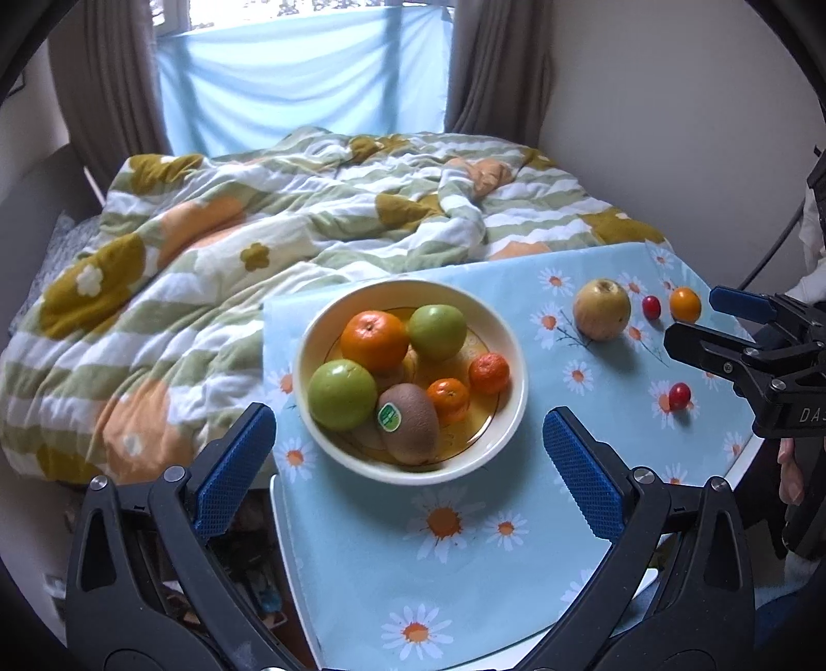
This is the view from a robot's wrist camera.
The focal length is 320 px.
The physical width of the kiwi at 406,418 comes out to 4.4 cm.
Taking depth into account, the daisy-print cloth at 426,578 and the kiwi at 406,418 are 13.2 cm apart.
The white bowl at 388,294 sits 32.2 cm from the camera.
